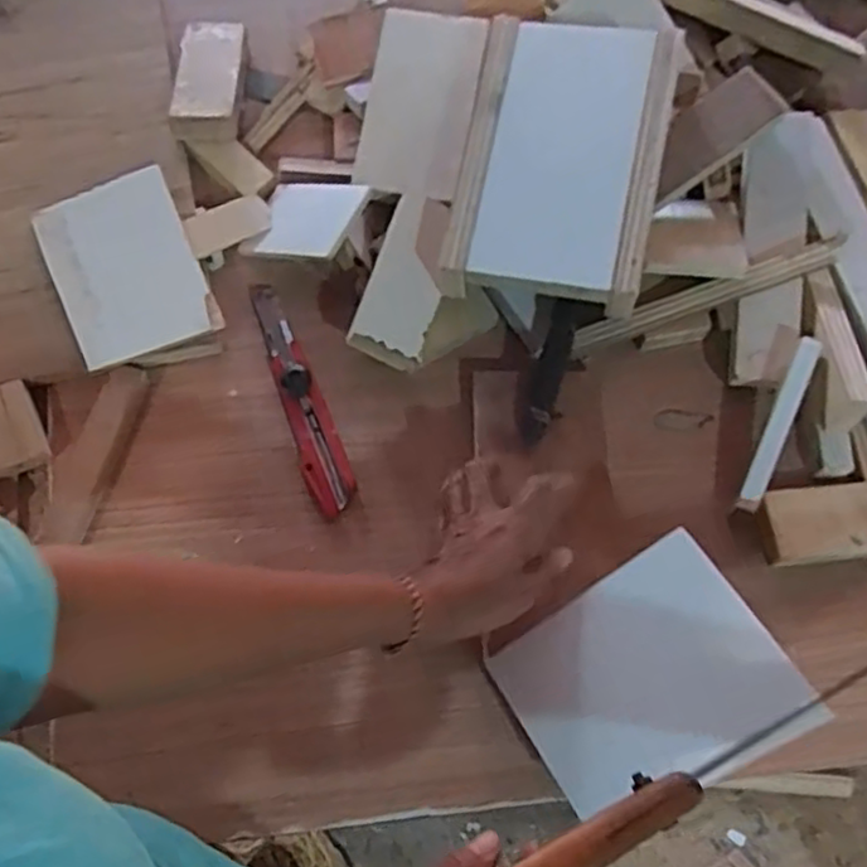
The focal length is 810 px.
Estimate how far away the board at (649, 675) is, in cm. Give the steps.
Edges: (535, 749), (751, 609)
Actual size across the view ≈ 15.2 cm
Size in the image = √((751 − 535)² + (749 − 609)²) = 257 px
Depth = focal length × actual size / size in the image = 810 × 15.2 / 257 = 47.9 cm
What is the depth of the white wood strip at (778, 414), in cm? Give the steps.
Edges: (813, 337), (744, 510)
Actual size across the view ≈ 13.0 cm
Size in the image = √((813 − 744)² + (510 − 337)²) = 186 px
Depth = focal length × actual size / size in the image = 810 × 13.0 / 186 = 56.6 cm
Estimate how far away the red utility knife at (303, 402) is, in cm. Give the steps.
Edges: (262, 284), (340, 516)
Actual size across the view ≈ 17.6 cm
Size in the image = √((340 − 262)² + (516 − 284)²) = 245 px
Depth = focal length × actual size / size in the image = 810 × 17.6 / 245 = 58.2 cm
